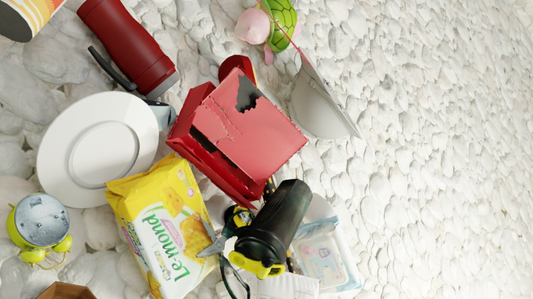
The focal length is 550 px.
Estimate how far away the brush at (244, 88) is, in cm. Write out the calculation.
Edge pixels: (228, 57), (252, 108)
Physical size across the line of sight ≈ 12.0 cm
Size in pixels = √((252 − 228)² + (108 − 57)²) = 56 px
Depth = focal length × physical size / size in pixels = 550 × 12.0 / 56 = 117.9 cm
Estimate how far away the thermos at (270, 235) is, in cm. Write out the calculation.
Edge pixels: (297, 178), (258, 279)
Physical size across the line of sight ≈ 20.1 cm
Size in pixels = √((297 − 258)² + (279 − 178)²) = 108 px
Depth = focal length × physical size / size in pixels = 550 × 20.1 / 108 = 102.4 cm
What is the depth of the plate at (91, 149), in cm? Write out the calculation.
Edge pixels: (38, 149), (157, 149)
Physical size across the line of sight ≈ 18.7 cm
Size in pixels = 157 − 38 = 119 px
Depth = focal length × physical size / size in pixels = 550 × 18.7 / 119 = 86.4 cm
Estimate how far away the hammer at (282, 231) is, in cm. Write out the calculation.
Edge pixels: (302, 180), (264, 267)
Physical size across the line of sight ≈ 19.5 cm
Size in pixels = √((302 − 264)² + (267 − 180)²) = 95 px
Depth = focal length × physical size / size in pixels = 550 × 19.5 / 95 = 112.9 cm
